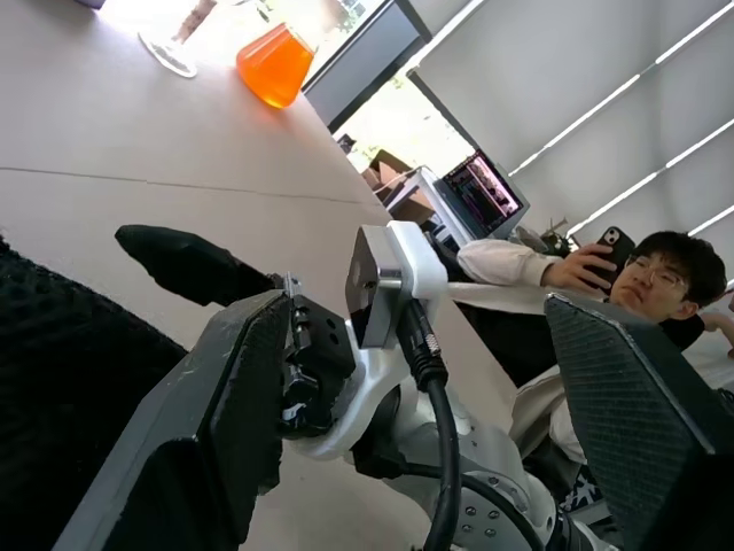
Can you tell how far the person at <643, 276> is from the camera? 93.5 centimetres.
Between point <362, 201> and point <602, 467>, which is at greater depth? Point <362, 201>.
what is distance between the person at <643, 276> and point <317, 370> My estimate is 96.3 centimetres.
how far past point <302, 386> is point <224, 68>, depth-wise I'd say 43.1 centimetres.
